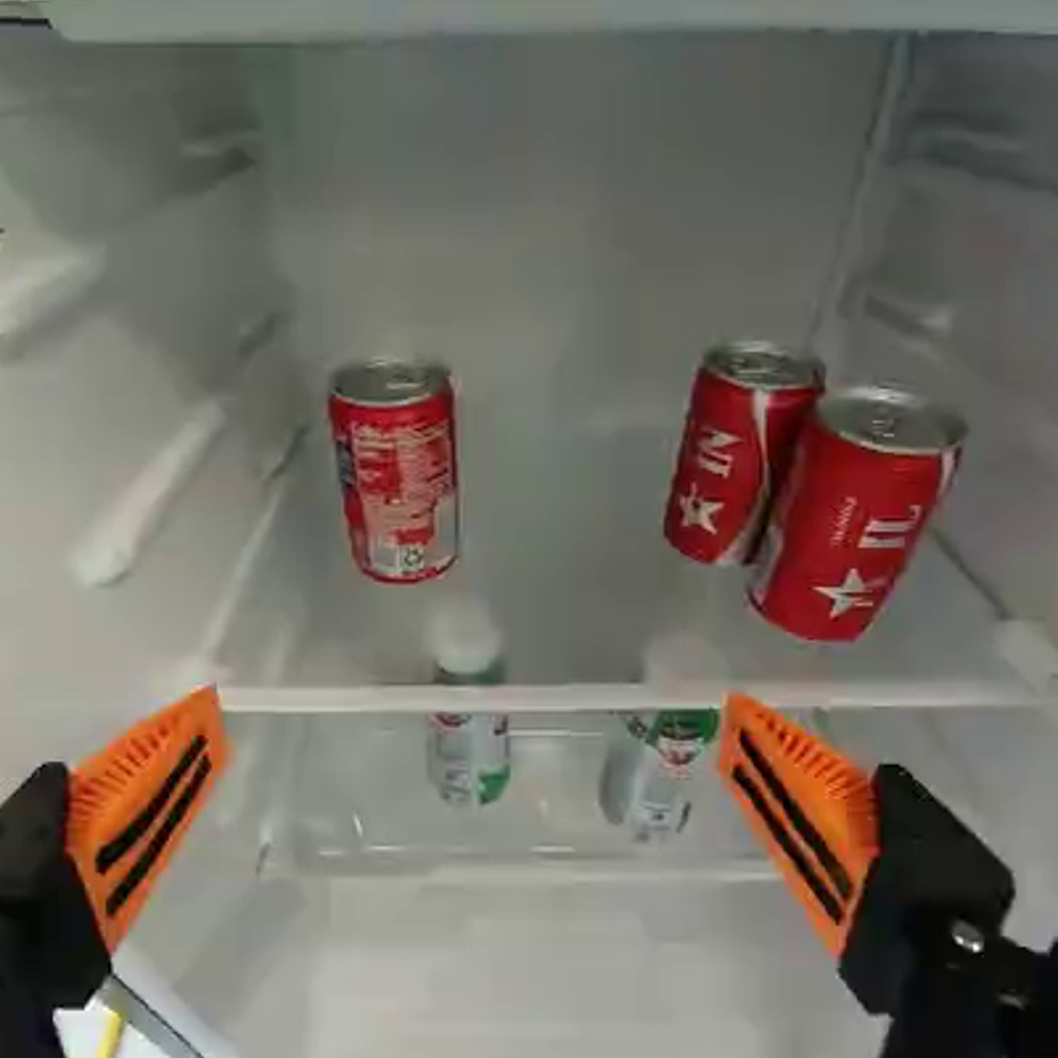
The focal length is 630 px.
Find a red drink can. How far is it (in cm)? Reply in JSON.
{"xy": [387, 411], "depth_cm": 27.1}
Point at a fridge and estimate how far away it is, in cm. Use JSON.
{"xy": [6, 220], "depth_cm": 18.3}
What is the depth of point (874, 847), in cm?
11.9
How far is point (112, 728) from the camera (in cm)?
23.8
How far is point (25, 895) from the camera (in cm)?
10.5
